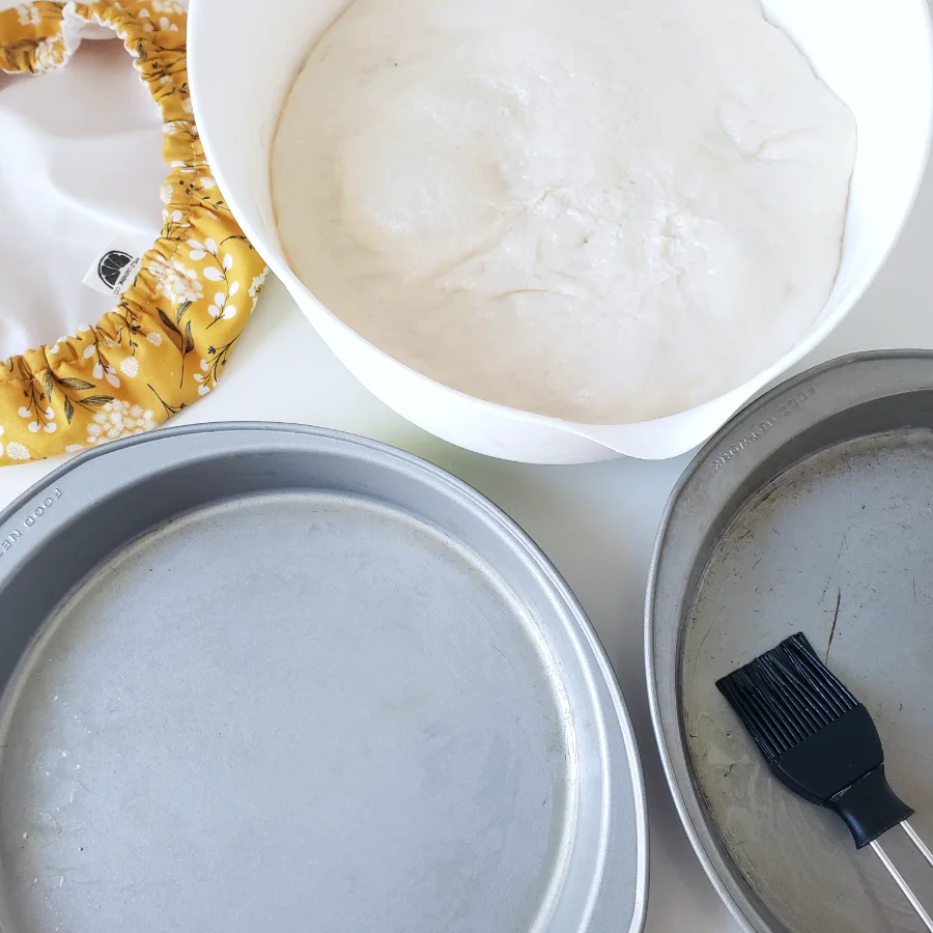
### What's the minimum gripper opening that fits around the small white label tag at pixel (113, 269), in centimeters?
I'd put it at 1.7 centimeters.

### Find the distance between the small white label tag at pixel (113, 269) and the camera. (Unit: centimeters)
The depth is 47.2 centimeters.

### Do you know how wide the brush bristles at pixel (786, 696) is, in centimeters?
About 3.8 centimeters across.

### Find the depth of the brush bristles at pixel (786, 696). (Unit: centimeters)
I'd say 41.3 centimeters.

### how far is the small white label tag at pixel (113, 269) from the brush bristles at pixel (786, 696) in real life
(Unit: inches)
11.5 inches or so.

